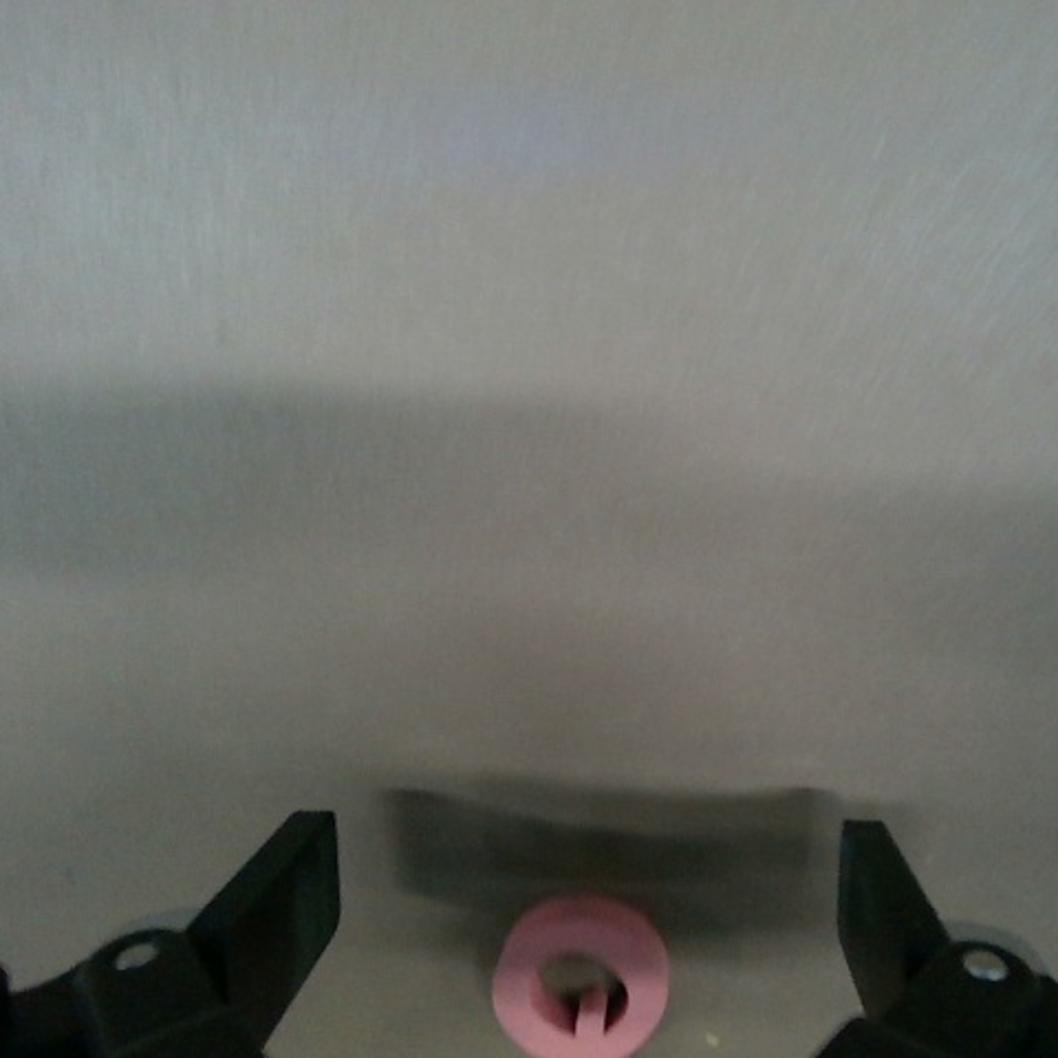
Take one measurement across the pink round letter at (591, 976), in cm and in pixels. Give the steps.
Real span ~ 3.3 cm
Edges: (494, 976), (668, 976)
Apparent span = 668 - 494 = 174 px
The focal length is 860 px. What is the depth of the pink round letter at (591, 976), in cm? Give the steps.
Depth = focal length * real span / apparent span = 860 * 3.3 / 174 = 16.3 cm
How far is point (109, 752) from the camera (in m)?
0.158
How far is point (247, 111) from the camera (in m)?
0.135
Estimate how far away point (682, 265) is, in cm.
13.9
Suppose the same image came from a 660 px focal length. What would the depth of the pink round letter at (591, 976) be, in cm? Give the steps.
Depth = focal length * real span / apparent span = 660 * 3.3 / 174 = 12.5 cm
